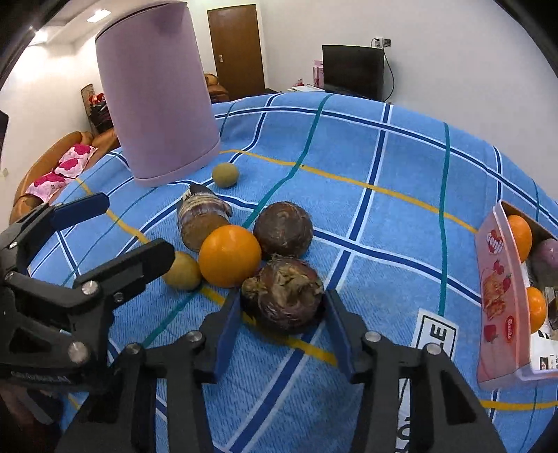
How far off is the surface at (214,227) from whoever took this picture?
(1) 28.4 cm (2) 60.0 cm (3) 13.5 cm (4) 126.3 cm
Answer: 3
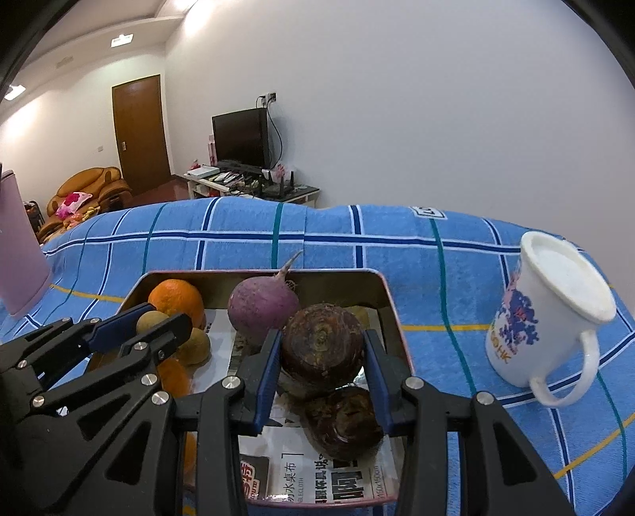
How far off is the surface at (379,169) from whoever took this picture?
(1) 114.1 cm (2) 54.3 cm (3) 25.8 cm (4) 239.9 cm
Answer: 1
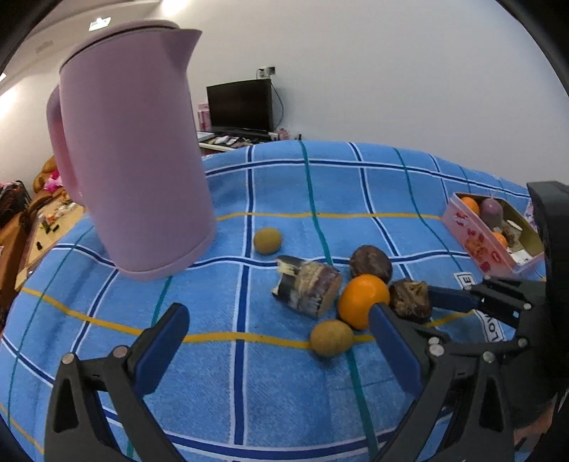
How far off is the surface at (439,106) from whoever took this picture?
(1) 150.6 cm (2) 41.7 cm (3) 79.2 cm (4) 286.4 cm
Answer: 3
